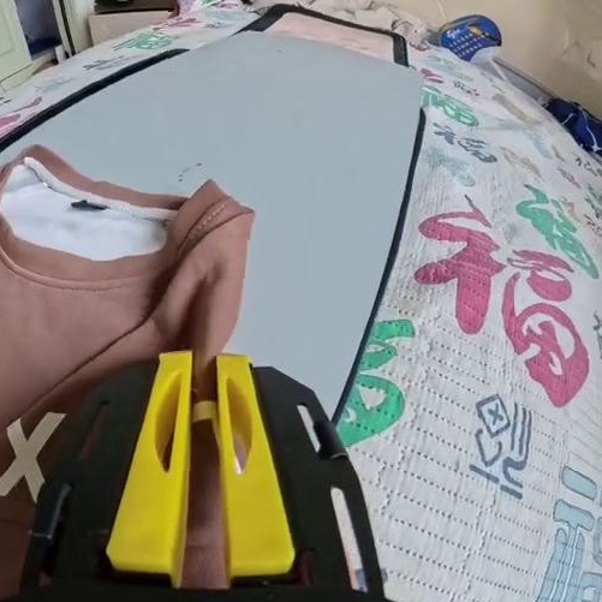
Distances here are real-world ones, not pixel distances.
The point at column 46, row 145 lies at a distance from the point at column 250, row 63 of about 42.5 cm.
Seen from the camera, the point at column 380, row 392 lies at a depth of 22.2 cm.
The nearer to the camera, of the point at column 144, row 316 and the point at column 46, row 145, is the point at column 144, row 316.
The direct distance between the point at column 499, row 313 and the point at column 89, row 261 works out to 34.2 cm.
The camera's distance to the point at column 499, row 313 comes out to 29.1 cm.
Measured from the camera, the point at column 250, row 63 sits behind the point at column 89, row 261 by 37.2 cm.
